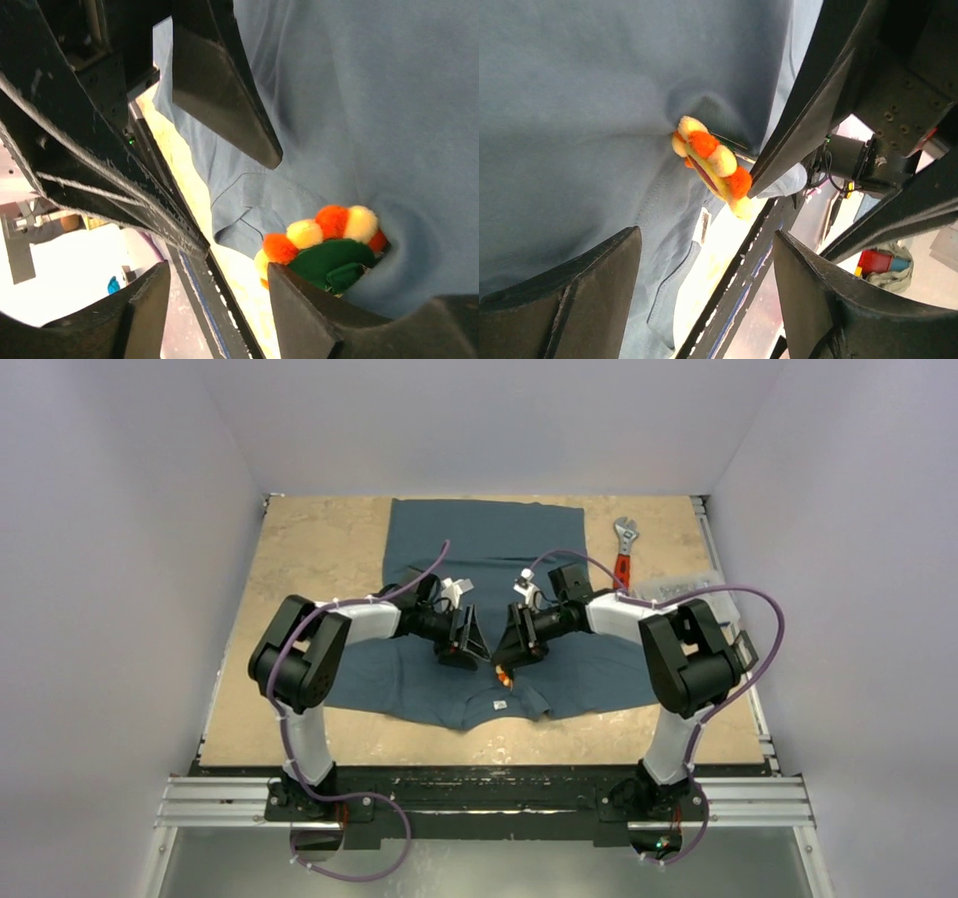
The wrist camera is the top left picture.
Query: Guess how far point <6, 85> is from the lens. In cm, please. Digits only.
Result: 8.3
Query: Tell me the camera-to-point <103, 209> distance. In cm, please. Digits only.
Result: 14.5
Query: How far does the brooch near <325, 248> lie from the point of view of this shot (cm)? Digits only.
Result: 13.8
